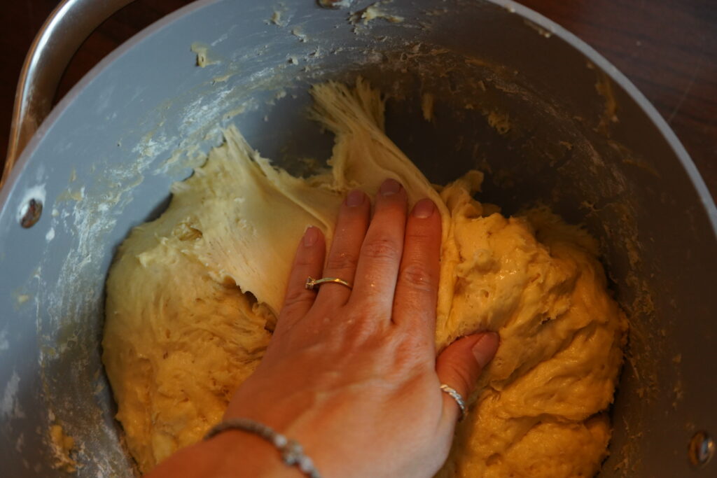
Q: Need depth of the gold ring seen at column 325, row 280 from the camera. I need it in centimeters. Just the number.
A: 33.6
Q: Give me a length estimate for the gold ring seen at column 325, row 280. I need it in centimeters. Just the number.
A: 2.1
